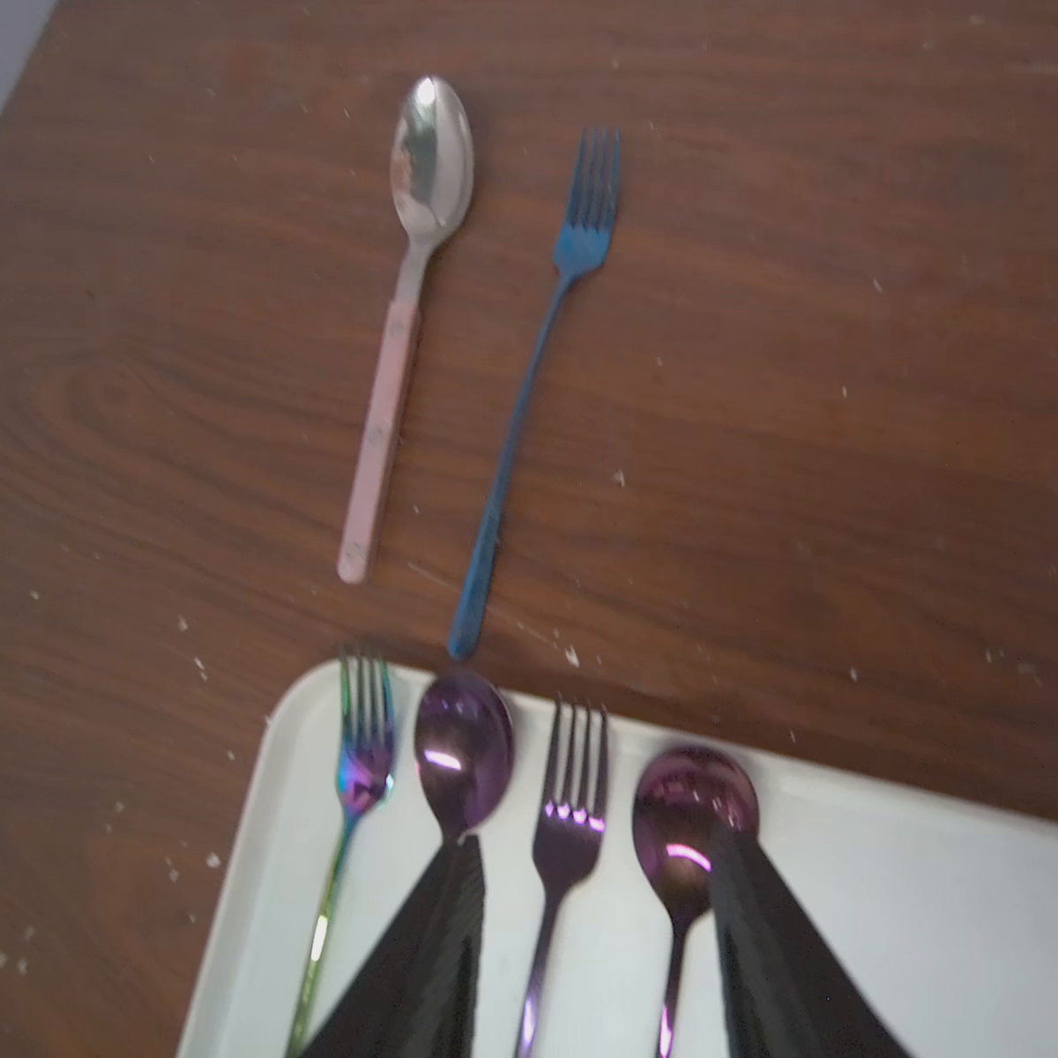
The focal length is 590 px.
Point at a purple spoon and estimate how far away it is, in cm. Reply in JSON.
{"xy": [465, 740], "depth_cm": 20.4}
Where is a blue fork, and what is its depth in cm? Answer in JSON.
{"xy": [589, 222], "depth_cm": 25.5}
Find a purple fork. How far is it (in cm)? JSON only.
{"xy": [571, 813], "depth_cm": 20.4}
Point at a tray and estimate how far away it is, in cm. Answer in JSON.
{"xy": [1018, 942], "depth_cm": 17.3}
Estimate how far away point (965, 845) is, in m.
0.18
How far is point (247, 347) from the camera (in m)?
0.29
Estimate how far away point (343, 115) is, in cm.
30.5
